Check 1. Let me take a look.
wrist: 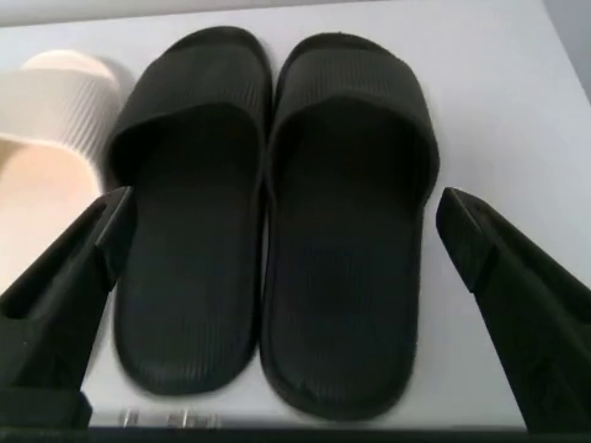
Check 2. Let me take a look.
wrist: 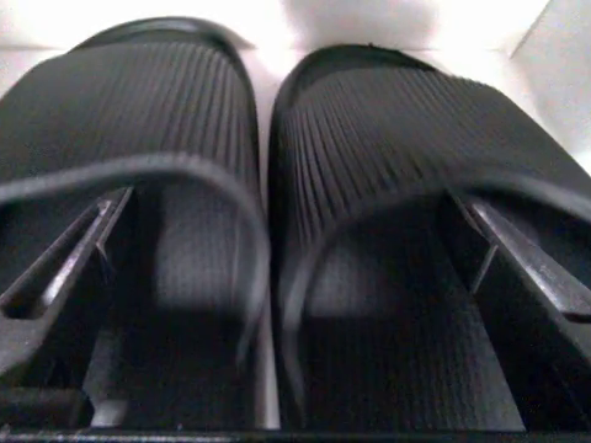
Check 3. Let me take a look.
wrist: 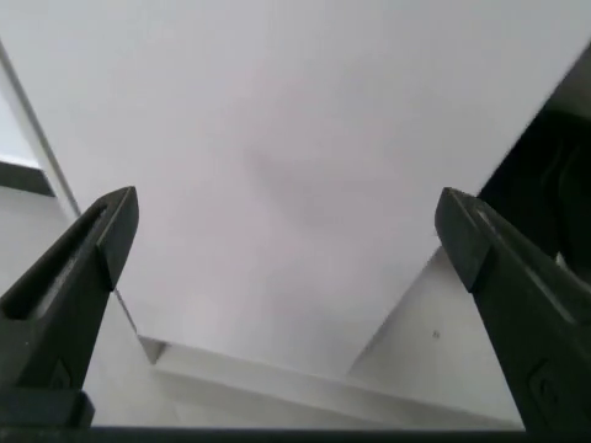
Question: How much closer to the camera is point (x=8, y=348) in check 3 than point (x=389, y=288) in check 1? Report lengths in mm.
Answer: 170

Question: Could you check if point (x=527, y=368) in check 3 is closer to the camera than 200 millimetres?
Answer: Yes

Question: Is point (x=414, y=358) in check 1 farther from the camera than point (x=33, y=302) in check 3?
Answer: Yes

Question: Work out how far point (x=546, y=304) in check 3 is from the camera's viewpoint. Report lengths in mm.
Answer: 82

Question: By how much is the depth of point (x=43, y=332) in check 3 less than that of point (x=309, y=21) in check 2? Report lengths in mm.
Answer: 126

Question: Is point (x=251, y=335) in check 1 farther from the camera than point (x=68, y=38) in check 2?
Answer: Yes

